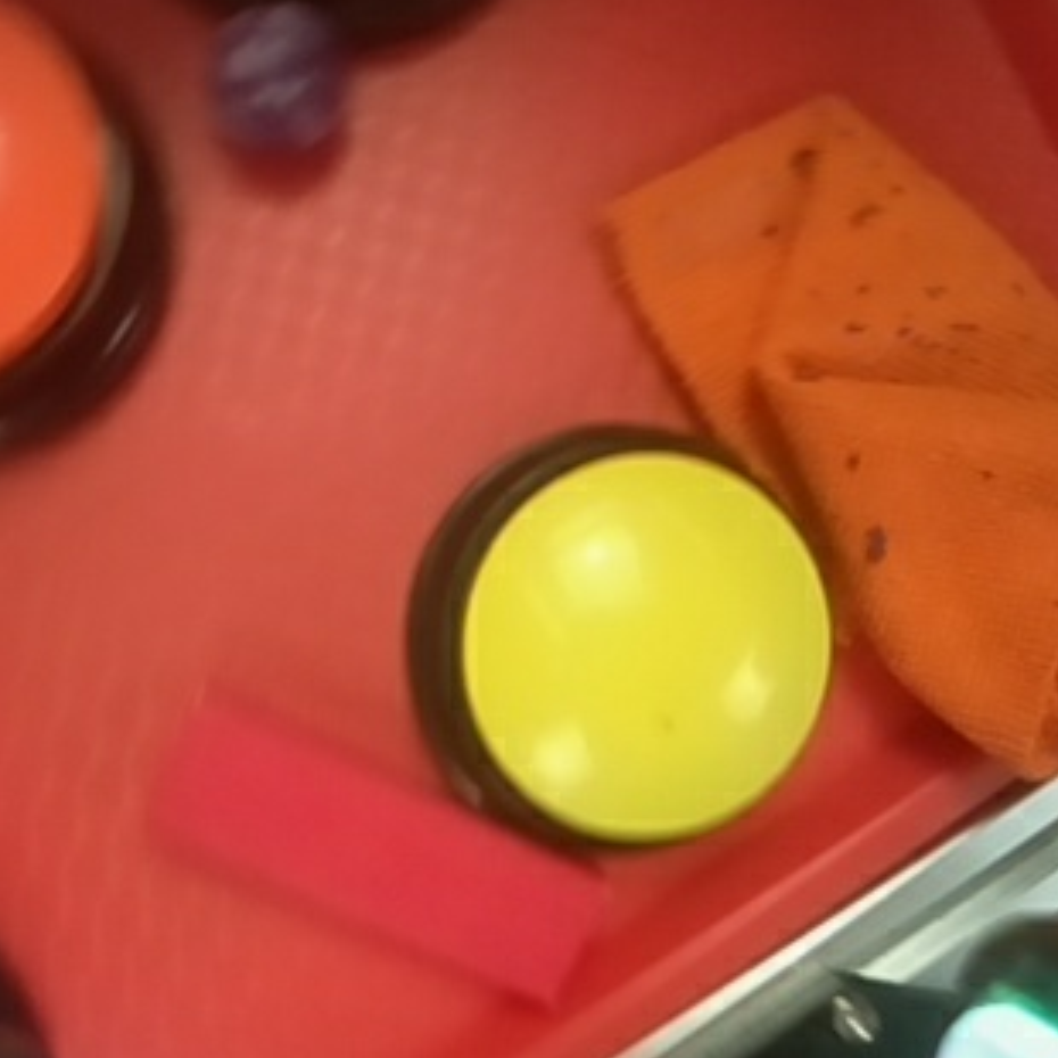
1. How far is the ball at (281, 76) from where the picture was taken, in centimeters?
20.5 cm
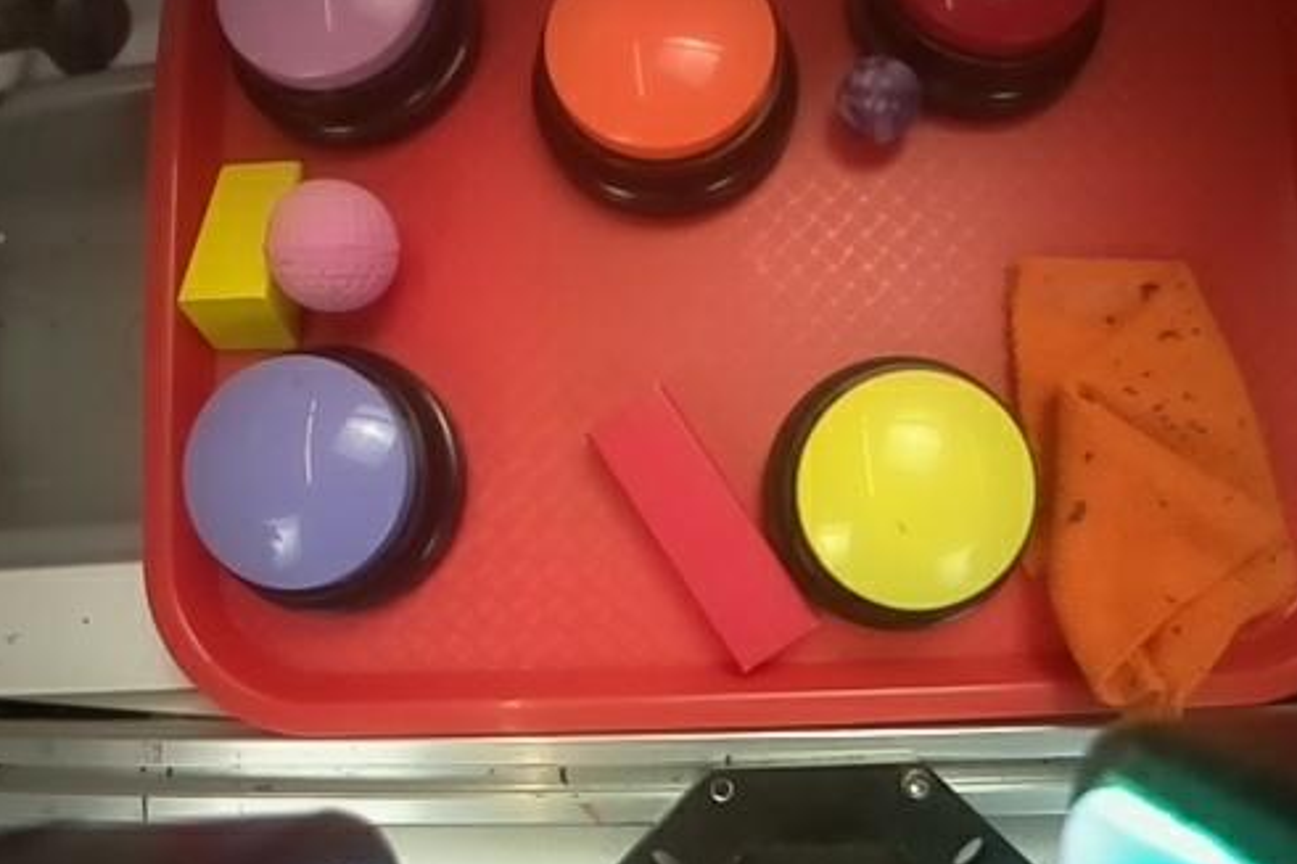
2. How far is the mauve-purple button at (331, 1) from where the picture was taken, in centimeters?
25.9 cm
